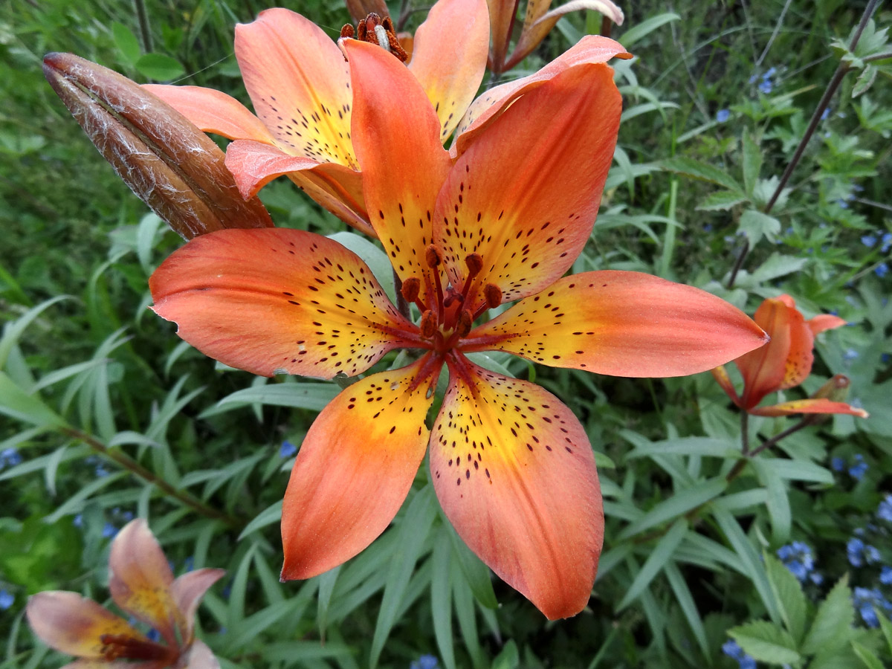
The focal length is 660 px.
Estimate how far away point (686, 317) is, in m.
0.100
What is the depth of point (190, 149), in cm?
9.6
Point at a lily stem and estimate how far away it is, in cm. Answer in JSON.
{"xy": [152, 477], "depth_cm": 21.3}
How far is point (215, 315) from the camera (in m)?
0.094
